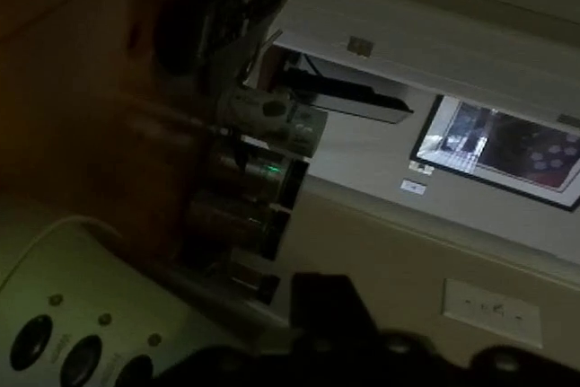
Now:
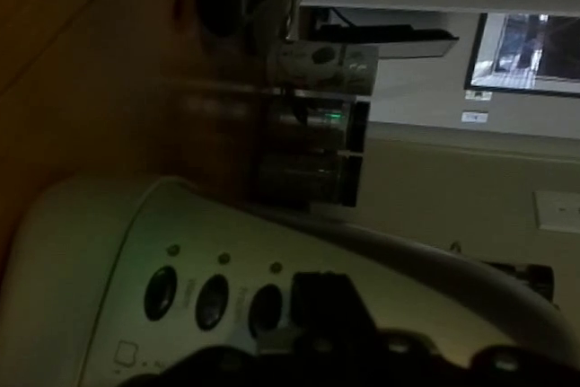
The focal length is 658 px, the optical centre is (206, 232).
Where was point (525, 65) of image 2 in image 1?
[469, 149]
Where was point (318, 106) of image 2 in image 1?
[259, 155]
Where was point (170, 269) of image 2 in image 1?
[47, 319]
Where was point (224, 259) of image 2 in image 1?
[104, 319]
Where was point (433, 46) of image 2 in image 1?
[388, 112]
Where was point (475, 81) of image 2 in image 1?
[421, 153]
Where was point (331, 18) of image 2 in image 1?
[300, 63]
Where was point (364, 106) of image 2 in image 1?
[302, 165]
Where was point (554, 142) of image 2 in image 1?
[473, 235]
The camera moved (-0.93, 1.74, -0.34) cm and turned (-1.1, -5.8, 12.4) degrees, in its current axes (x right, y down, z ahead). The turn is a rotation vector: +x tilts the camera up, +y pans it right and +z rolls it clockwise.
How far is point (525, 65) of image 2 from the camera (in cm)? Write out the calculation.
In image 1: (469, 149)
Lens distortion: small
Without the rotation = (469, 149) rotated by (1.1, 5.8, -12.4) degrees = (523, 67)
Shift in x = 523 - 525 = -2 px, too small to triangulate
Depth by eye ~ 268.9 cm
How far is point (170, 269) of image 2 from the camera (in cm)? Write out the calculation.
In image 1: (47, 319)
Lens distortion: small
Without the rotation = (47, 319) rotated by (1.1, 5.8, -12.4) degrees = (136, 329)
Shift in y = 329 - 269 = 60 px
Pixels from centre = 329 - 232 = 97 px
Depth = (focal length * move down - pixels from centre * move ahead) / shift = (658 * 1.74 - 97 * (-0.34)) / 60 = (1144.92 - (-32.98)) / 60 = 1177.9 / 60 = 19.6 cm
